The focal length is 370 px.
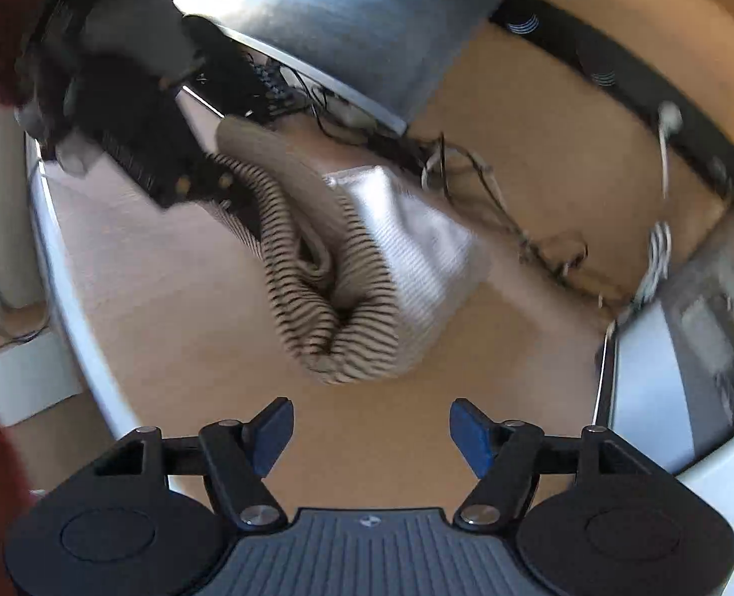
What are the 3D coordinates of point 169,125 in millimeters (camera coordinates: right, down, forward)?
(-92, -82, 144)

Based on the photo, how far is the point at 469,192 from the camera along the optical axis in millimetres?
545

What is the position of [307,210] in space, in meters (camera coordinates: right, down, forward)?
(-0.030, -0.044, 0.183)

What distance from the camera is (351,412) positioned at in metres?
0.22

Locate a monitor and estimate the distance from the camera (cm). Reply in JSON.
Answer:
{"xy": [325, 33], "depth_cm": 38.7}

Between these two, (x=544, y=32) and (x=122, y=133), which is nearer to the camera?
(x=122, y=133)

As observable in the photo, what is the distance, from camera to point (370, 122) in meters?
0.53

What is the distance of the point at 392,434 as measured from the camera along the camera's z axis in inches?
8.76

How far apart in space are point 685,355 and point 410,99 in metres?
0.36

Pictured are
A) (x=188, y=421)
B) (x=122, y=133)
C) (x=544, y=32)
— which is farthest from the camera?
(x=544, y=32)

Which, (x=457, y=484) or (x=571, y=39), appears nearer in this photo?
(x=457, y=484)

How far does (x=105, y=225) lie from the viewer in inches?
9.02

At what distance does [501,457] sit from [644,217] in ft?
1.66

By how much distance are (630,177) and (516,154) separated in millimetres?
173

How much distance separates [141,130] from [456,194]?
19.61 inches

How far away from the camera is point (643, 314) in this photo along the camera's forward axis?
37.4 cm

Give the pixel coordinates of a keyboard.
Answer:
(271, 88)

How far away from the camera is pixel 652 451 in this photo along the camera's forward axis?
173 millimetres

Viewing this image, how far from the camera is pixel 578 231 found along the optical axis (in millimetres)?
470
